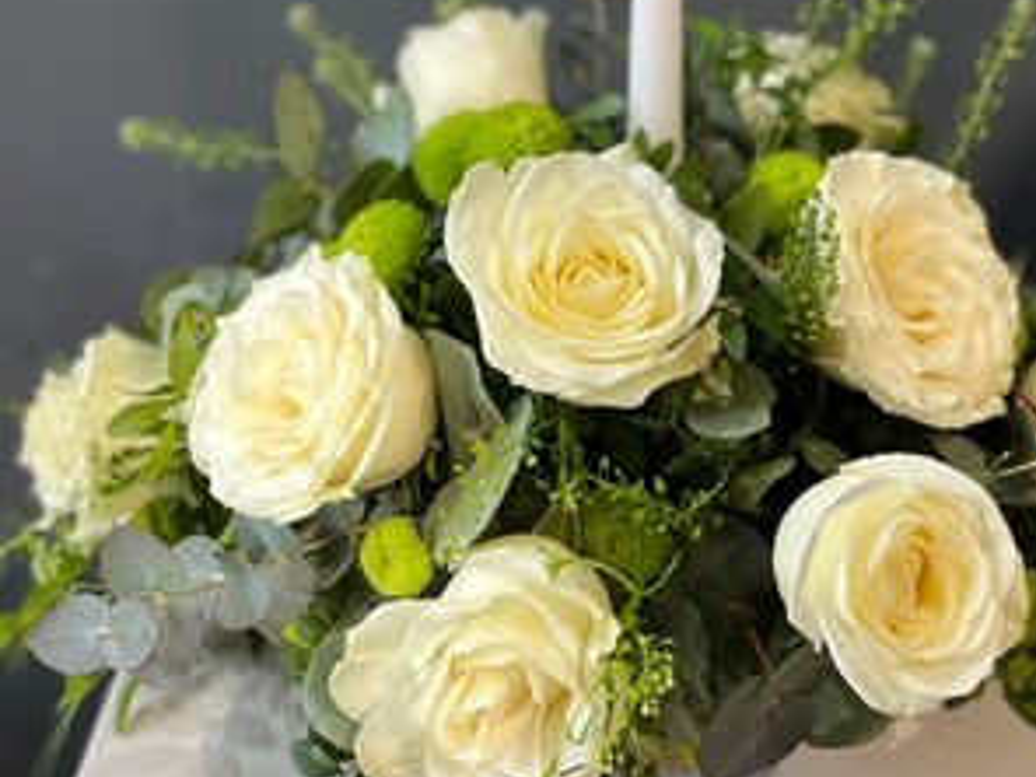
In real life, the leaf at (477, 488) is about 6.0 cm long.
The length of the green chrysanthemum at (484, 145) is about 5.6 cm.
From where the picture was taken, the white rose at (484, 684) is about 86.5 cm away.
